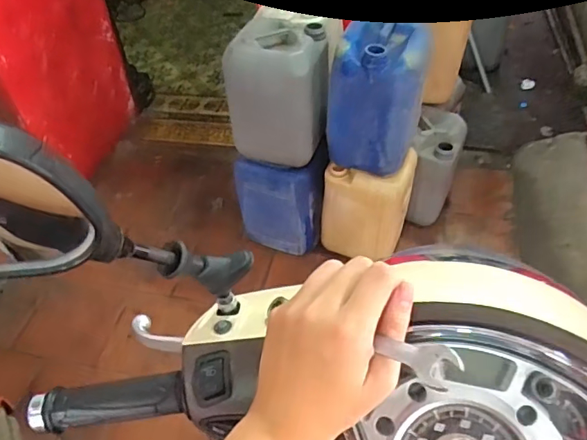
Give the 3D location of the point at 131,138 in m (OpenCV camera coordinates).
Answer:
(-0.795, -0.402, 2.450)

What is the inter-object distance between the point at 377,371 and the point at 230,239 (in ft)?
5.547

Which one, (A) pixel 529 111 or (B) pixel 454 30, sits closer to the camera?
(B) pixel 454 30

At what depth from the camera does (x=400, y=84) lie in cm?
128.6

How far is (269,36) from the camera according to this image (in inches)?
56.71

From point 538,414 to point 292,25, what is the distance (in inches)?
53.77

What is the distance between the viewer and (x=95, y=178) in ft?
7.188

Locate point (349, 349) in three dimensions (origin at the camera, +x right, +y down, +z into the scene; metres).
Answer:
(0.033, 0.076, 0.296)

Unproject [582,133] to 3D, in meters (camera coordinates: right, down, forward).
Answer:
(1.298, -0.387, 2.245)

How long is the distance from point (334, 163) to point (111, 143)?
49.69 inches

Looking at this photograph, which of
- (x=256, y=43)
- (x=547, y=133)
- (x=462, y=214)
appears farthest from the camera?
(x=547, y=133)

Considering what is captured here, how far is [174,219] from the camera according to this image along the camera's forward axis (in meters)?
1.982

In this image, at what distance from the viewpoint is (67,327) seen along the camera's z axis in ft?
5.591

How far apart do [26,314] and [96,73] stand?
42.13 inches

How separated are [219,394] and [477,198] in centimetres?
187.1

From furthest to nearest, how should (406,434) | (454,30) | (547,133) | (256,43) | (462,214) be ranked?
(547,133) → (462,214) → (454,30) → (256,43) → (406,434)

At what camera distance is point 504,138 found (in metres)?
2.418

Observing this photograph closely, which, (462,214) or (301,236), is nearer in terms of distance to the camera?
(301,236)

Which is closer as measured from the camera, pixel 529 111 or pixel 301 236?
pixel 301 236

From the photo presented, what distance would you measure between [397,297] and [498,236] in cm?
161.6

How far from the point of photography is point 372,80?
1.302 metres

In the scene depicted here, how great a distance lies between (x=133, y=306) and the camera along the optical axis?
5.731 feet

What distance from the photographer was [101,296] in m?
1.730
